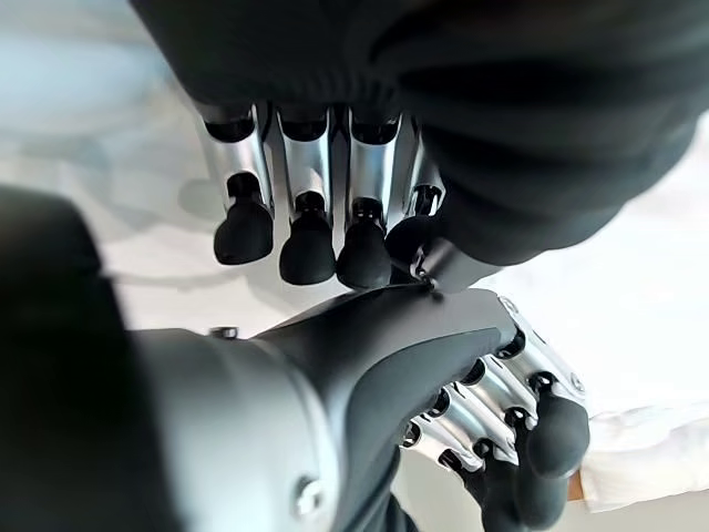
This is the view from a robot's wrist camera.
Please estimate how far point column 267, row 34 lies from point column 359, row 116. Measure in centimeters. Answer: roughly 4.5 centimeters
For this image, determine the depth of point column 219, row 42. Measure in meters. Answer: roughly 0.064 meters
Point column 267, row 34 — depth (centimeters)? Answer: roughly 6.3 centimeters
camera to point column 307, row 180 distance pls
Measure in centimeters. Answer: roughly 11.8 centimeters
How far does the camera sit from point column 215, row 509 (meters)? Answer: roughly 0.068 meters
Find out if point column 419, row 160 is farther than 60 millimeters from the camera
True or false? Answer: true
